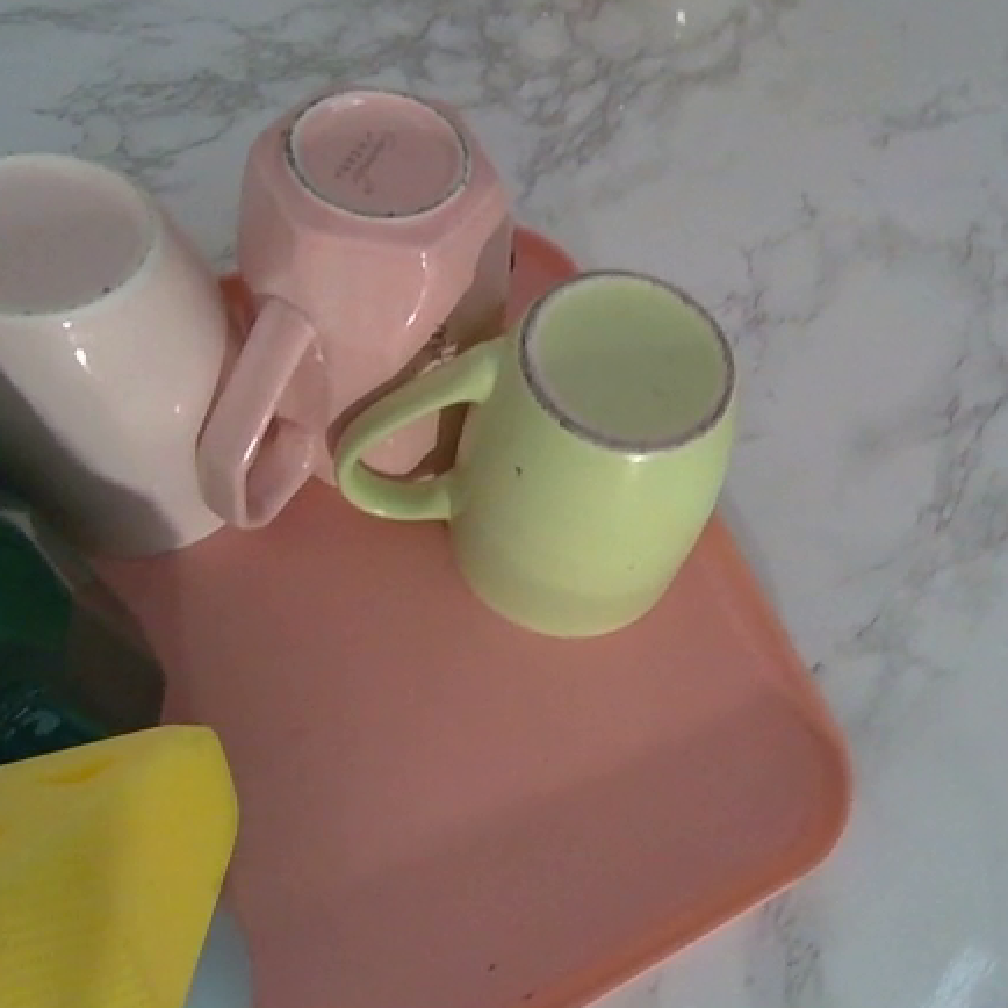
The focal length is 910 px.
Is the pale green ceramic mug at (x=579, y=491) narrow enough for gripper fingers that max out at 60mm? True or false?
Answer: false
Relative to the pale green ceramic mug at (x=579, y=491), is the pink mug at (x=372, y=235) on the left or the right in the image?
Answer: left
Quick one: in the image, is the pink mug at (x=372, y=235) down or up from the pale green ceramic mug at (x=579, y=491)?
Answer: up
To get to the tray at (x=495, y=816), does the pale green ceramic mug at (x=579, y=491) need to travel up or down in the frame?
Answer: down
